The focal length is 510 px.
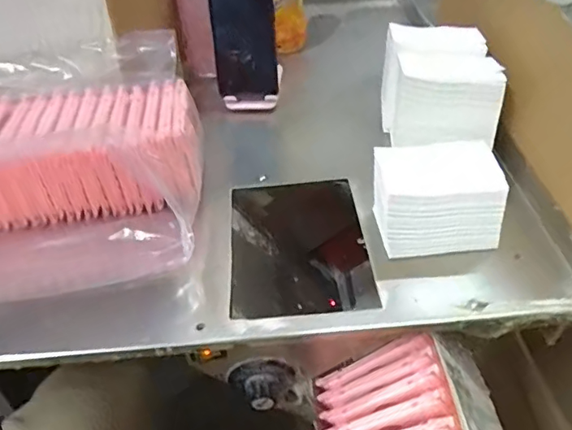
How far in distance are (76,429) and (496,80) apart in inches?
22.92

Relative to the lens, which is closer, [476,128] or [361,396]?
[361,396]

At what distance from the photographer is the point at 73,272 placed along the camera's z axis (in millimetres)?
470

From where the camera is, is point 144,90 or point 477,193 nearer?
point 477,193

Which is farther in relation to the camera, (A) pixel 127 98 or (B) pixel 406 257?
(A) pixel 127 98

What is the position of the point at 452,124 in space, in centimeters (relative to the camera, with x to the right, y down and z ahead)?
(17.3, -9.3, 51.7)

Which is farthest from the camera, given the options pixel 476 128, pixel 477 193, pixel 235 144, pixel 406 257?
pixel 235 144

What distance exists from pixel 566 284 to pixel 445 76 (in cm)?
22.5

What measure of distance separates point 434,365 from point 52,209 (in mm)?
374

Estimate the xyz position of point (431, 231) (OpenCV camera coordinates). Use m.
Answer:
(0.127, 0.014, 0.434)

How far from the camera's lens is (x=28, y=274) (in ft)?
1.530

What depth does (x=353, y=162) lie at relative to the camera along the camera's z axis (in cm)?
67.2

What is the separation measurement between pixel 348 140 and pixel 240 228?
21.4cm

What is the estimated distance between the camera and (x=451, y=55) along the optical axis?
1.731ft

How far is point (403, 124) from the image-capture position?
1.818 feet

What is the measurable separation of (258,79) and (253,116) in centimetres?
22.6

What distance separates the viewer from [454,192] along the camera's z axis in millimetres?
411

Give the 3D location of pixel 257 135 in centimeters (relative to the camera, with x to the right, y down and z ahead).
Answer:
(-3.5, -9.8, 63.1)

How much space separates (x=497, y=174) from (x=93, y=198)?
14.55 inches

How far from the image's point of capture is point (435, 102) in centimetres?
50.6

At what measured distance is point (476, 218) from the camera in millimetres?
423

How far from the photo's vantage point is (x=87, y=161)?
45.1 cm

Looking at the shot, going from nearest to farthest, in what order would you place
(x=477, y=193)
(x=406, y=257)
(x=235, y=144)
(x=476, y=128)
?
(x=477, y=193)
(x=406, y=257)
(x=476, y=128)
(x=235, y=144)
